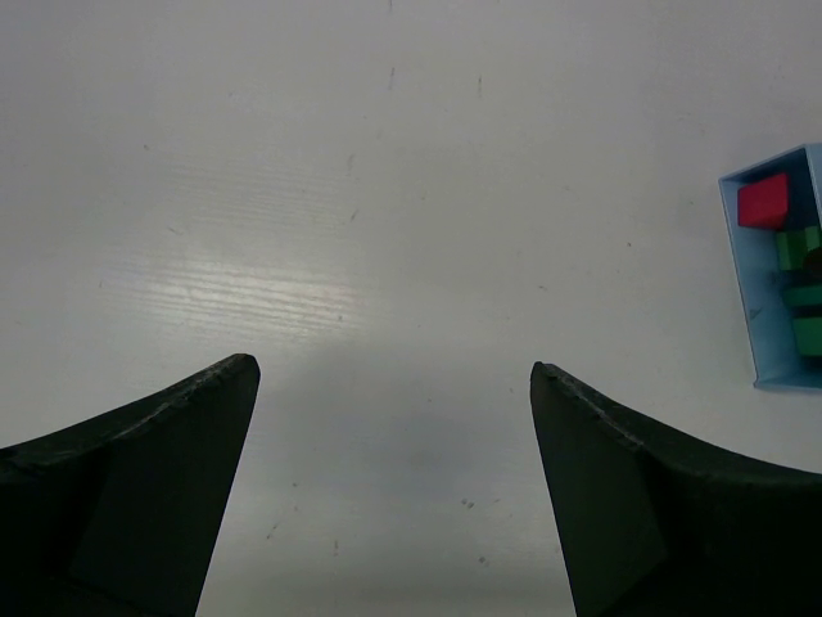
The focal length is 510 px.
Question: If the gripper's fingertips can travel only 900 mm, is the tray at 768,375 within reach?
Answer: Yes

Question: As seen in the frame, should the red block at 763,201 be carried up or down to reach the tray at 768,375?
Answer: down

Question: Would advancing the gripper 300 mm along its pointing direction carry the fingertips beyond the point level with the red block at 763,201?
Answer: Yes

Question: Should the robot shift its gripper right or left to make more space between the gripper and the red block at 763,201?
Answer: left

